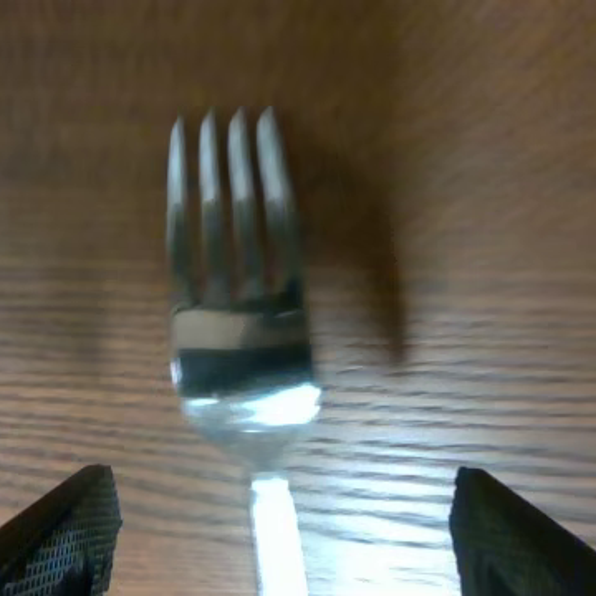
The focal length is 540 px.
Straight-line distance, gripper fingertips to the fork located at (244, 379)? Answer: Distance is 2.1 cm.
